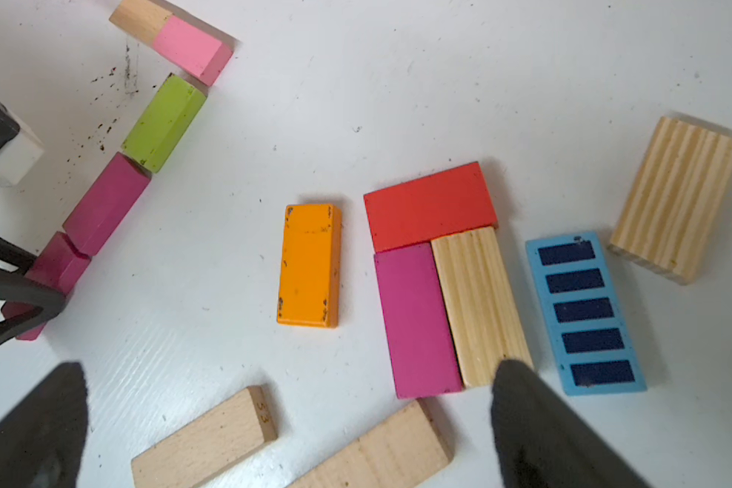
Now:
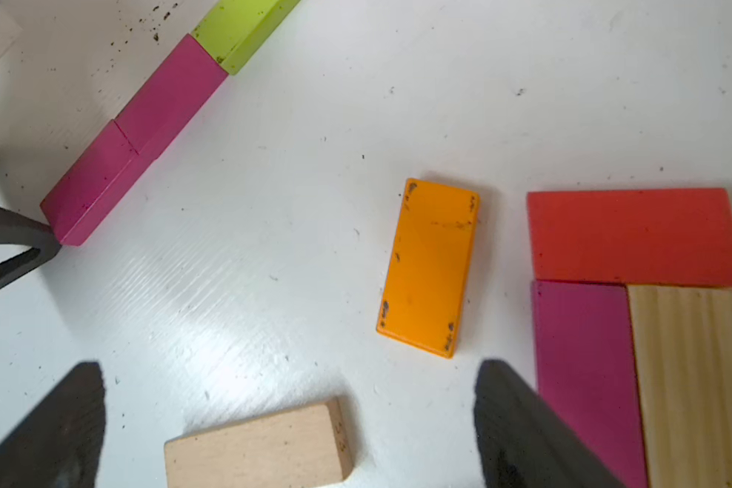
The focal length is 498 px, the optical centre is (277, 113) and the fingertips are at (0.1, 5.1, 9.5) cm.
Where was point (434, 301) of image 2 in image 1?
[313, 287]
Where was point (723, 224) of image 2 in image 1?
[479, 185]
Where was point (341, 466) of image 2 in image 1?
[263, 433]
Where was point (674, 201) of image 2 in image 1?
[449, 177]
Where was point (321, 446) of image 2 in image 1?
[246, 421]
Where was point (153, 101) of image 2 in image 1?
[91, 207]
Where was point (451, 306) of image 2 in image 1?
[324, 287]
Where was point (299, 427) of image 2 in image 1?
[230, 411]
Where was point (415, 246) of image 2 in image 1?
[296, 252]
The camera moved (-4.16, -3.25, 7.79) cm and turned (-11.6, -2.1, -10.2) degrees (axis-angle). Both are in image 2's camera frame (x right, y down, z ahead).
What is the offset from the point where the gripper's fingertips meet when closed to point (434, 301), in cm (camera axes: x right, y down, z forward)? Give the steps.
Same point in image 1: (313, 287)
Lens distortion: small
Without the rotation = (313, 287) rotated by (11.6, 2.1, 10.2) degrees = (308, 186)
Disparity in x = 308 - 434 = -126 px
Pixels from centre = 308 - 277 = 31 px
Depth = (focal length · move right - pixels from centre · move ahead) / disparity = (498 · (-4.16) - 31 · 7.79) / (-126) = (-2071.68 - 241.49) / (-126) = -2313.17 / (-126) = 18.4 cm
Right of the camera ≈ 5.8 cm
Down from the camera ≈ 6.4 cm
From the fingertips = (right, down, depth) - fingertips = (5.8, 6.4, 18.4) - (0.1, 5.1, 9.5) = (5.7, 1.3, 8.9) cm
Would closing now pinch that exact spot? no
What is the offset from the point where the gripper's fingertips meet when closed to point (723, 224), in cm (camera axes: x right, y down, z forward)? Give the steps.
Same point in image 1: (479, 185)
Lens distortion: small
Without the rotation = (479, 185) rotated by (11.6, 2.1, 10.2) degrees = (490, 121)
Disparity in x = 490 - 723 = -233 px
Pixels from centre = 490 - 277 = 213 px
Depth = (focal length · move right - pixels from centre · move ahead) / disparity = (498 · (-4.16) - 213 · 7.79) / (-233) = (-2071.68 - 1659.27) / (-233) = -3730.95 / (-233) = 16.0 cm
Right of the camera ≈ 14.3 cm
Down from the camera ≈ 3.3 cm
From the fingertips = (right, down, depth) - fingertips = (14.3, 3.3, 16.0) - (0.1, 5.1, 9.5) = (14.2, -1.8, 6.5) cm
Would closing now pinch that exact spot? no
